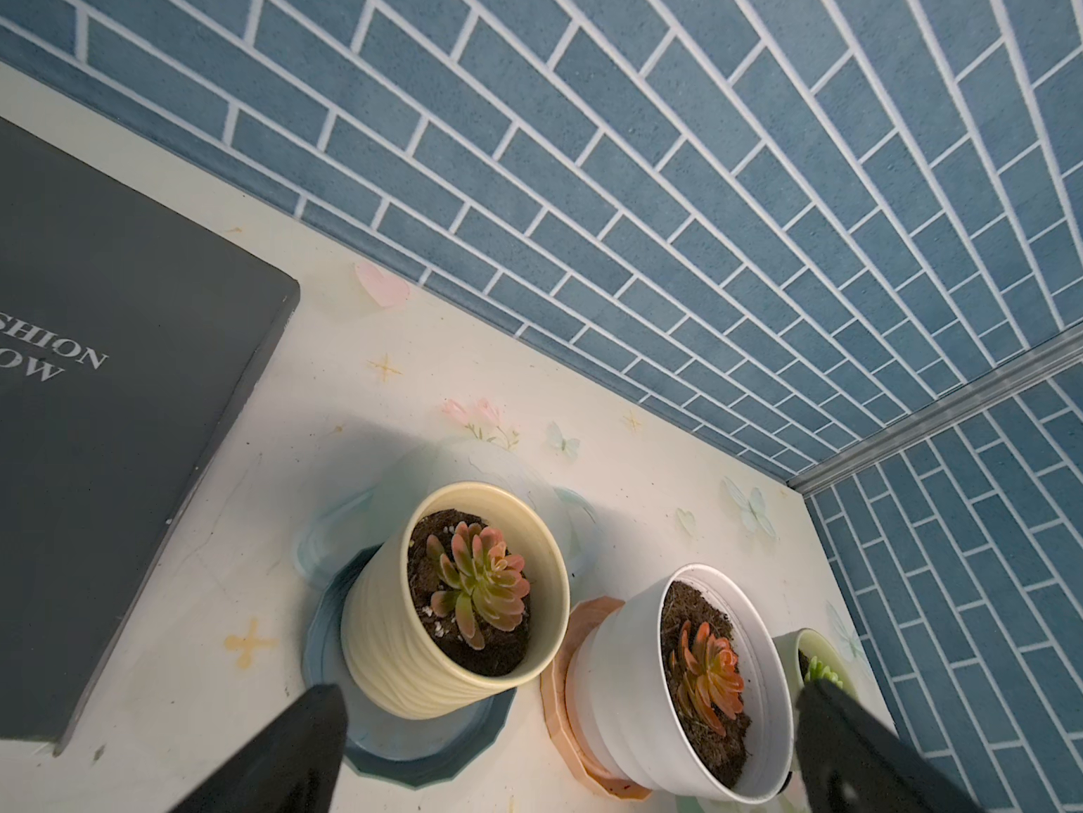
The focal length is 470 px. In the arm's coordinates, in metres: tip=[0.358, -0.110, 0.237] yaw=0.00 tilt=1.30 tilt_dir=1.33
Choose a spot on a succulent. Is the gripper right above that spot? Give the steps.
Succulent: at (484, 579)
Going straight down, the gripper lands at: (264, 798)
Error right in the image: about 0.053 m
Error up in the image: about 0.085 m
Image right, in the arm's axes = (cos(yaw), sin(yaw)) = (cos(0.00), sin(0.00)) = (1.000, 0.000)
Image up, in the arm's axes = (-sin(yaw), cos(yaw)) = (0.000, 1.000)
Move = error right * image right + error up * image up = 0.053 * (1.000, 0.000) + 0.085 * (0.000, 1.000) = (0.053, 0.085) m
Target = tip + move = (0.358, -0.110) + (0.053, 0.085) = (0.411, -0.025) m
Length of the move = sqrt(0.053^2 + 0.085^2) = 0.100 m
Lined up (within 0.02 m)? 0.100 >= 0.02, so no
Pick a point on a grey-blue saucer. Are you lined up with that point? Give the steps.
Grey-blue saucer: at (413, 752)
Going straight down, the gripper lands at: (264, 798)
Error right in the image: about 0.071 m
Error up in the image: about 0.024 m
Image right, in the arm's axes = (cos(yaw), sin(yaw)) = (cos(0.00), sin(0.00)) = (1.000, 0.000)
Image up, in the arm's axes = (-sin(yaw), cos(yaw)) = (0.000, 1.000)
Move = error right * image right + error up * image up = 0.071 * (1.000, 0.000) + 0.024 * (0.000, 1.000) = (0.071, 0.024) m
Target = tip + move = (0.358, -0.110) + (0.071, 0.024) = (0.429, -0.086) m
Length of the move = sqrt(0.071^2 + 0.024^2) = 0.075 m
Lined up (within 0.02 m)? 0.075 >= 0.02, so no
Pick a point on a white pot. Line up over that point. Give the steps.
White pot: at (619, 709)
Going straight down, the gripper lands at: (264, 798)
Error right in the image: about 0.166 m
Error up in the image: about 0.045 m
Image right, in the arm's axes = (cos(yaw), sin(yaw)) = (cos(0.00), sin(0.00)) = (1.000, 0.000)
Image up, in the arm's axes = (-sin(yaw), cos(yaw)) = (0.000, 1.000)
Move = error right * image right + error up * image up = 0.166 * (1.000, 0.000) + 0.045 * (0.000, 1.000) = (0.166, 0.045) m
Target = tip + move = (0.358, -0.110) + (0.166, 0.045) = (0.524, -0.065) m
Length of the move = sqrt(0.166^2 + 0.045^2) = 0.172 m
Lined up before moving (within 0.02 m)? 0.172 >= 0.02, so no
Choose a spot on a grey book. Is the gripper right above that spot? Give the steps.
Grey book: at (100, 324)
Going straight down, the gripper lands at: (264, 798)
Error right in the image: about -0.164 m
Error up in the image: about 0.183 m
Image right, in the arm's axes = (cos(yaw), sin(yaw)) = (cos(0.00), sin(0.00)) = (1.000, 0.000)
Image up, in the arm's axes = (-sin(yaw), cos(yaw)) = (0.000, 1.000)
Move = error right * image right + error up * image up = -0.164 * (1.000, 0.000) + 0.183 * (0.000, 1.000) = (-0.164, 0.183) m
Target = tip + move = (0.358, -0.110) + (-0.164, 0.183) = (0.194, 0.073) m
Length of the move = sqrt((-0.164)^2 + 0.183^2) = 0.246 m
Lined up (within 0.02 m)? 0.246 >= 0.02, so no
